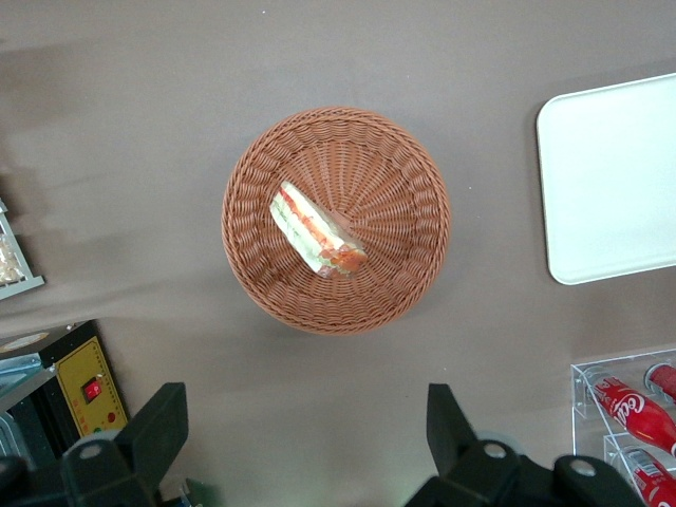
For this image, determine the depth of the basket near (249, 249). Round it. Tell me briefly.

Its depth is about 55 cm.

Locate any tray and estimate the distance from the camera (centimeters).

(618, 180), 57 cm

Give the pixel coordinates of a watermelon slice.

I'd need a view that shows the watermelon slice, and this one doesn't.

